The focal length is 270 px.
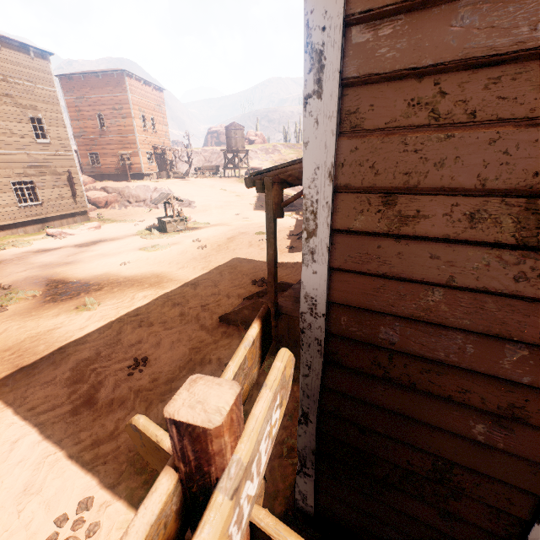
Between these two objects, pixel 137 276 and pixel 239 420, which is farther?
pixel 137 276

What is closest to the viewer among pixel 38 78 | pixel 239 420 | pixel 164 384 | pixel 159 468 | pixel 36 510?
pixel 239 420

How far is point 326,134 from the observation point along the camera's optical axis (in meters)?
1.27

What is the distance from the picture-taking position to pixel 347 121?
124cm

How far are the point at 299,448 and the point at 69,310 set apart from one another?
28.2ft

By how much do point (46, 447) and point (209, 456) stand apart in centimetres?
518

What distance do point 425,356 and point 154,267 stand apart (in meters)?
11.4

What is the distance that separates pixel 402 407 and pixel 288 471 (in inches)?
112

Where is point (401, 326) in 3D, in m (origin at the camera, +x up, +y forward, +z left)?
(-0.30, 1.44, -0.70)

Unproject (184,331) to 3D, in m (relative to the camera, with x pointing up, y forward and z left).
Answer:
(-1.55, 6.86, 2.17)

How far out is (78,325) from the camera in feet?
23.8

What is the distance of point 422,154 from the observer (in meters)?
1.13

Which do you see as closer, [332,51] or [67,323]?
[332,51]

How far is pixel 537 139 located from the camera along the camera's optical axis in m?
0.96

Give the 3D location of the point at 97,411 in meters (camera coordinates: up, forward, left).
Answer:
(-2.44, 4.67, 2.98)

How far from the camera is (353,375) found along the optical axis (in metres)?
1.69

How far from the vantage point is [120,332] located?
22.6 ft

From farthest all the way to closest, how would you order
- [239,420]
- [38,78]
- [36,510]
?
[38,78]
[36,510]
[239,420]

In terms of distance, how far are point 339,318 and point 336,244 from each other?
17.8 inches

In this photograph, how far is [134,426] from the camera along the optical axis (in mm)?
1296

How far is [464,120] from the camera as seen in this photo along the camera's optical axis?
1051 mm

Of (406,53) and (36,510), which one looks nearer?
(406,53)

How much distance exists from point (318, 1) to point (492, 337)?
166 centimetres
